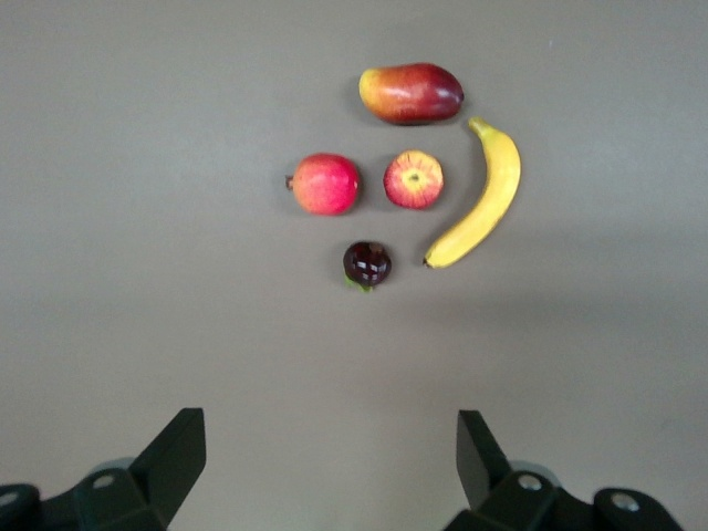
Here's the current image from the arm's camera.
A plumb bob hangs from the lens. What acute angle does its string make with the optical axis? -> 11°
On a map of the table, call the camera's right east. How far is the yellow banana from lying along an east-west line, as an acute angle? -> 74°
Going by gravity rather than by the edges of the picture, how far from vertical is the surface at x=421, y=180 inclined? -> 86°
